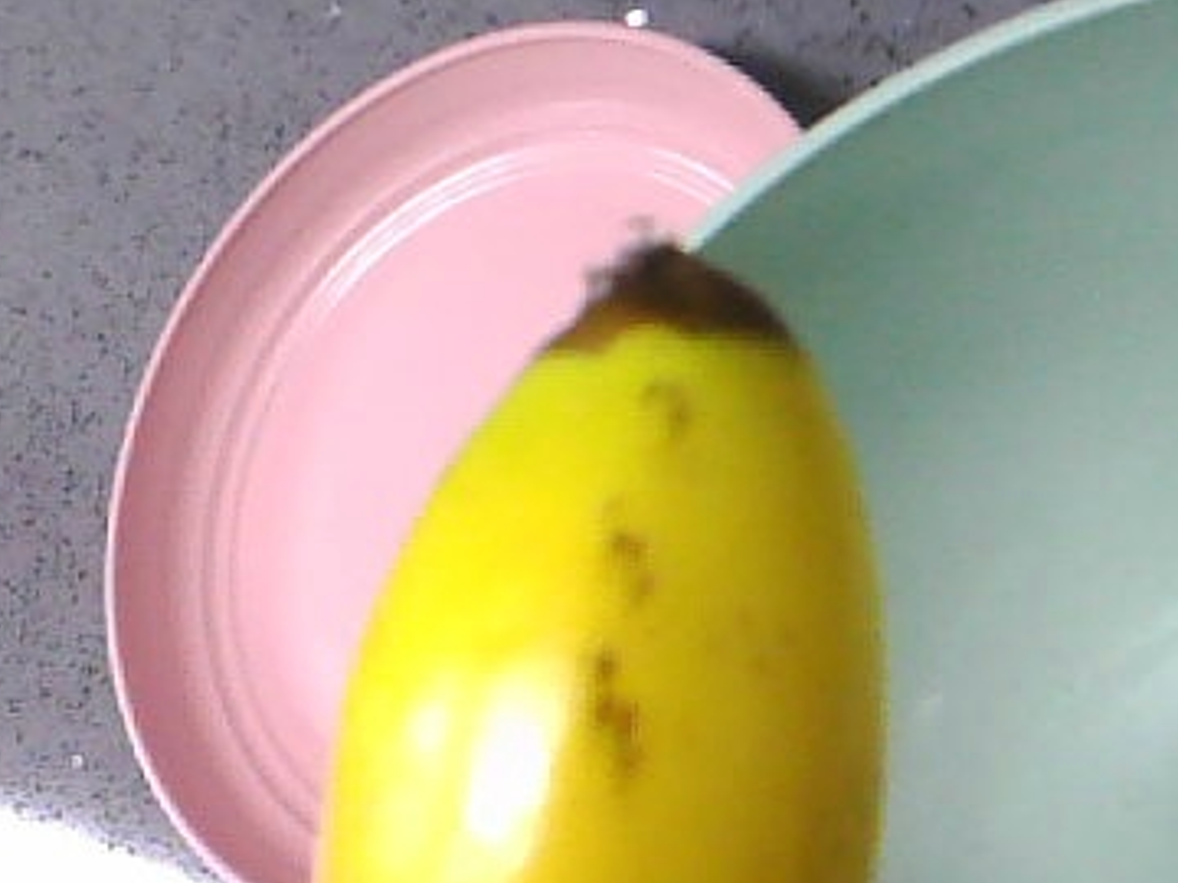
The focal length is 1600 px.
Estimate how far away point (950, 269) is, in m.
0.222
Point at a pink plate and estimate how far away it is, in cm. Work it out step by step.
Pixel: (423, 240)
Endpoints: (144, 760), (607, 28)
Size in the image = √((607 − 144)² + (760 − 28)²) = 866 px
True size ≈ 19.3 cm
Distance from the camera = focal length × true size ÷ size in the image = 1600 × 19.3 ÷ 866 = 35.7 cm
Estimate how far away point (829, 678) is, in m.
0.093
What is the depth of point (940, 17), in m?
0.318
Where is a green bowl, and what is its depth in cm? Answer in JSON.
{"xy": [1120, 273], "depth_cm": 21.7}
